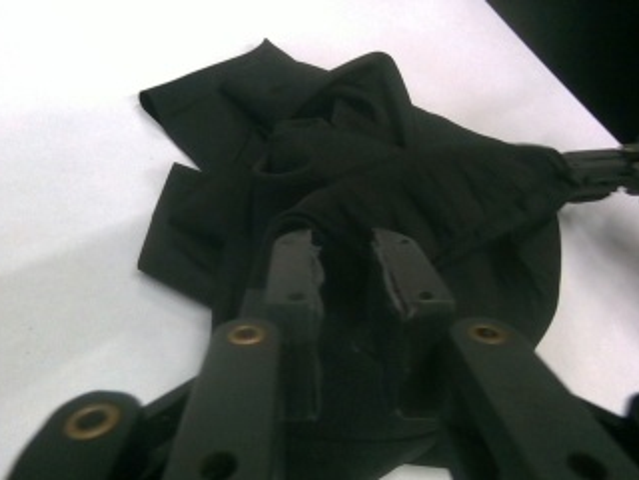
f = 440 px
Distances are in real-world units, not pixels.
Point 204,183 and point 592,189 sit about 258 millimetres from each other.
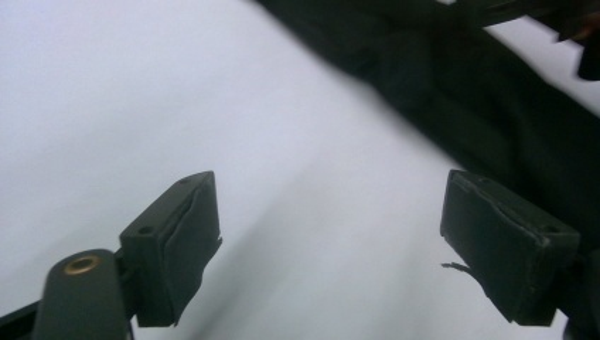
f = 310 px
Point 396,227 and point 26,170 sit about 183 millimetres from each other.
